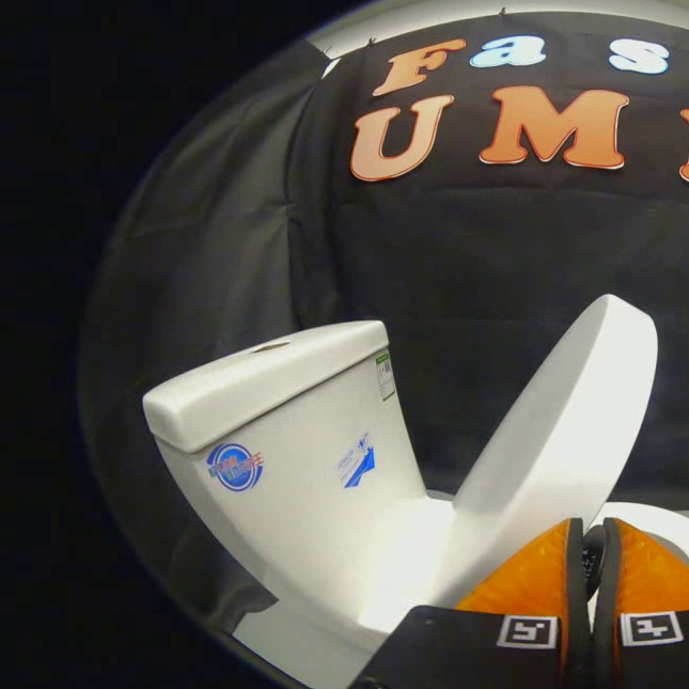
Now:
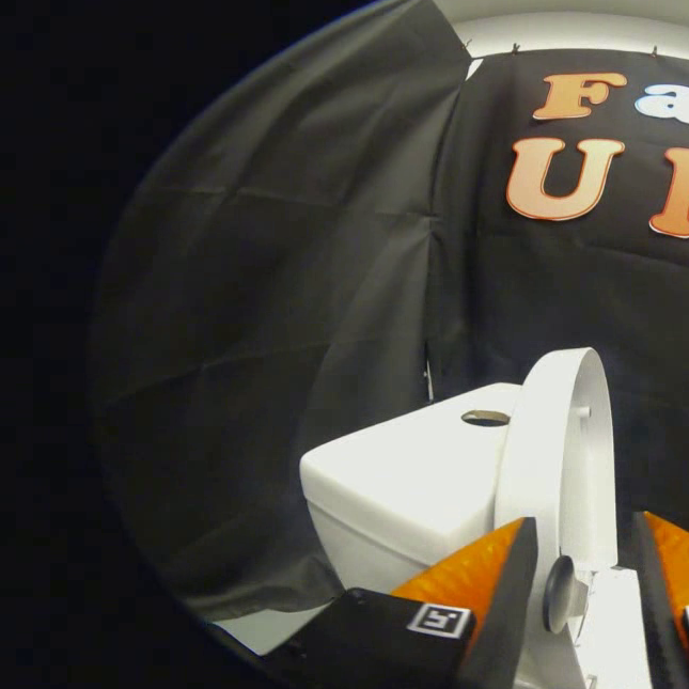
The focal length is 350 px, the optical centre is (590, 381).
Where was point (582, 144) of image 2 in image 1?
[415, 106]
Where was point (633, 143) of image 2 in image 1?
[465, 93]
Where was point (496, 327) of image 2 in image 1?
[361, 288]
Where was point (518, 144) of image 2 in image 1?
[359, 121]
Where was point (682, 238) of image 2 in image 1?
[514, 164]
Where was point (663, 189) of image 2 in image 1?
[492, 125]
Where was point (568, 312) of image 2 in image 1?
[417, 258]
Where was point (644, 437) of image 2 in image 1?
[519, 365]
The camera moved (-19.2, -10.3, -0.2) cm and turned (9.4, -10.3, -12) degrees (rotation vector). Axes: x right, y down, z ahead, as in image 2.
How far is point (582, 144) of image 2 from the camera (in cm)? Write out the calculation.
Same point in image 1: (415, 106)
Lens distortion: too large to triangulate
Depth ≈ 90.0 cm
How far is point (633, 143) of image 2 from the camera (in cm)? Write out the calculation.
Same point in image 1: (465, 93)
Lens distortion: too large to triangulate
Depth ≈ 87.2 cm
